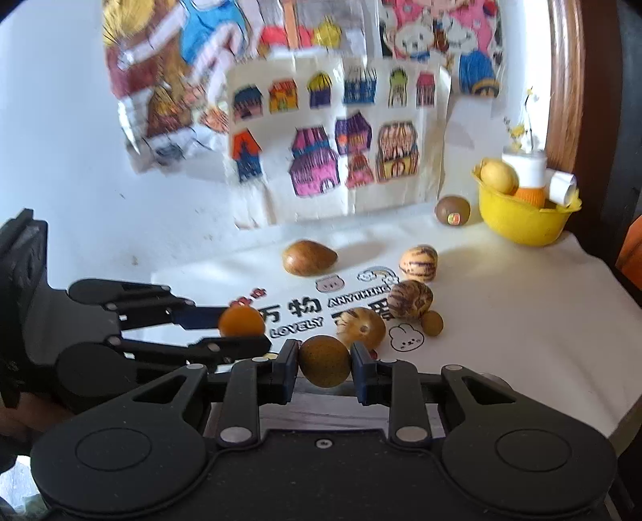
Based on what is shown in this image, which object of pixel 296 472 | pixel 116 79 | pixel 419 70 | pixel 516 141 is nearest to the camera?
pixel 296 472

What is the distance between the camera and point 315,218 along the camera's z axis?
1.585 feet

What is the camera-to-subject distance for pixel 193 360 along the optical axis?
0.16 metres

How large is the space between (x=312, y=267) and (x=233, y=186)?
0.582 ft

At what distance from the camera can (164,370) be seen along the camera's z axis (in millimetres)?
137

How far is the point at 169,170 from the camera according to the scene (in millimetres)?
388

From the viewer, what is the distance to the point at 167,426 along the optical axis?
0.05 metres

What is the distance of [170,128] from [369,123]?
0.979 ft

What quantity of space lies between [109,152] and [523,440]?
51.7 centimetres

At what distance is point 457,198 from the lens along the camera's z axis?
483 millimetres

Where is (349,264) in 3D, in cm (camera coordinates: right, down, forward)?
(3.8, -1.8, 44.8)

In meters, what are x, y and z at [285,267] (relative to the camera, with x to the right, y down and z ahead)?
(-0.054, -0.013, 0.416)

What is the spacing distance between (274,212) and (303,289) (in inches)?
5.36

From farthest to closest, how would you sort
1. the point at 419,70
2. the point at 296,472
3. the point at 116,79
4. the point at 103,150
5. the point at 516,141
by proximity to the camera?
the point at 516,141 > the point at 419,70 > the point at 103,150 > the point at 116,79 > the point at 296,472

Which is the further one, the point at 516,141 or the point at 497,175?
the point at 516,141

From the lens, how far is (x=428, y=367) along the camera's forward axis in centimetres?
29.7

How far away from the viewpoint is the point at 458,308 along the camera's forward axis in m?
0.36

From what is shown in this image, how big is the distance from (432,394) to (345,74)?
42.5 centimetres

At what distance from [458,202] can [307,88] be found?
1.030 feet

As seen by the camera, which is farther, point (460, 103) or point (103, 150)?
point (460, 103)

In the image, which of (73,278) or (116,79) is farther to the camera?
(73,278)

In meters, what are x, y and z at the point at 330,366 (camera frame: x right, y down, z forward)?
(0.003, 0.038, 0.123)

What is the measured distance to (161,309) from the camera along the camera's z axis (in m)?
0.20
